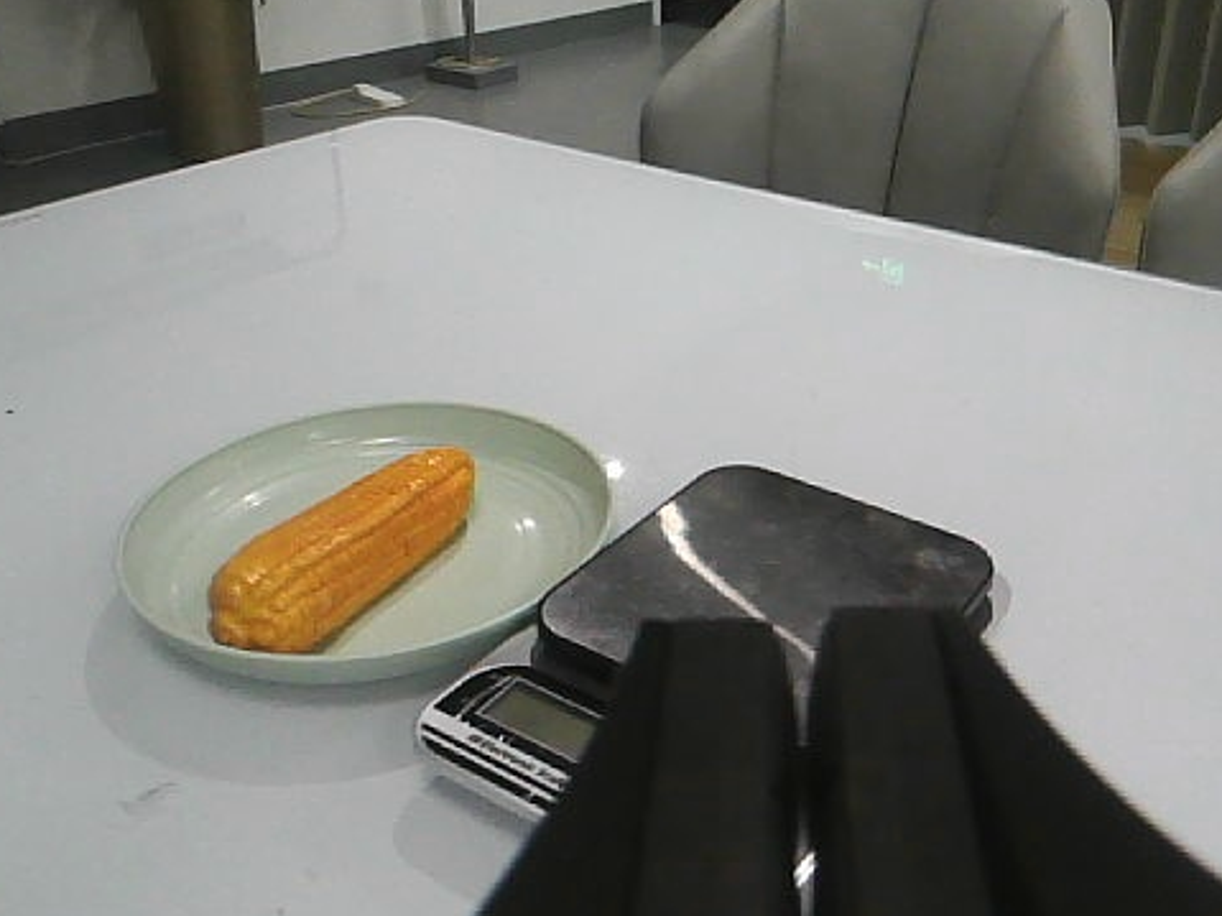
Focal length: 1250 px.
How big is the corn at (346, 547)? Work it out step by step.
Actual span ≈ 12.8 cm
Edge pixels: (220, 642), (469, 455)
Span in pixels = √((469 - 220)² + (642 - 455)²) = 311 px
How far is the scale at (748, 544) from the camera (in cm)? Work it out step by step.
Actual span ≈ 20.8 cm
Edge pixels: (420, 739), (912, 520)
Span in pixels = √((912 - 420)² + (739 - 520)²) = 539 px
Distance from the camera = focal length × actual span / span in pixels = 1250 × 20.8 / 539 = 48.2 cm
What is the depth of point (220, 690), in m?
0.47
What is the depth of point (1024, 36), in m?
1.19
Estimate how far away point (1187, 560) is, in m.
0.57
